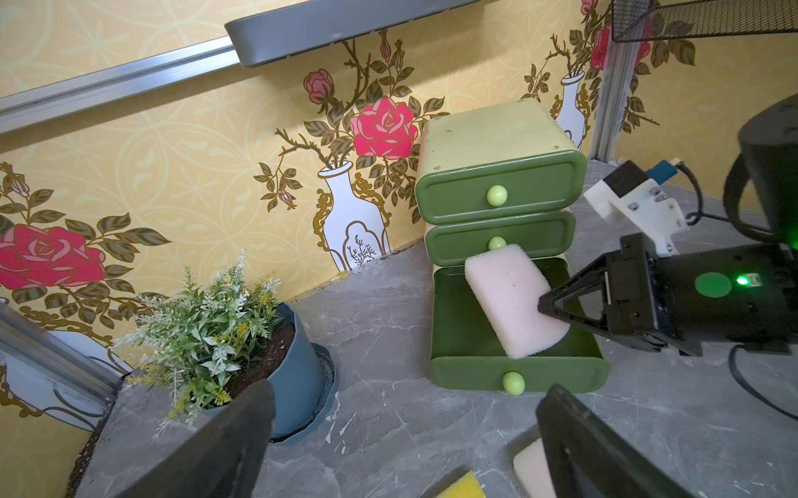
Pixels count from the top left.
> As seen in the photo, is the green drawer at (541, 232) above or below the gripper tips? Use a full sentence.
In the photo, the green drawer at (541, 232) is above the gripper tips.
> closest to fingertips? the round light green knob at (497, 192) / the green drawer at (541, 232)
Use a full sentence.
In the comparison of the round light green knob at (497, 192) and the green drawer at (541, 232), the gripper's nearest is the round light green knob.
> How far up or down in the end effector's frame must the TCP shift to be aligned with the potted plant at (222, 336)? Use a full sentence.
The up/down move of the end effector in its own frame that lines it up with the potted plant at (222, 336) is 118 mm down.
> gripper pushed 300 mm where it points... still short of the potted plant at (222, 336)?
No.
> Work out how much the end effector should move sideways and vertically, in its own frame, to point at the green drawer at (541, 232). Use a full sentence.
To center the green drawer at (541, 232) on the tool axis, the gripper moves 179 mm to the right and 63 mm down.
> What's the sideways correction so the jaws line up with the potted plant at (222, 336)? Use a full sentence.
With respect to the gripper tips, the lateral displacement of the potted plant at (222, 336) is 180 mm to the left.
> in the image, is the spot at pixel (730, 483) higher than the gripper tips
No.
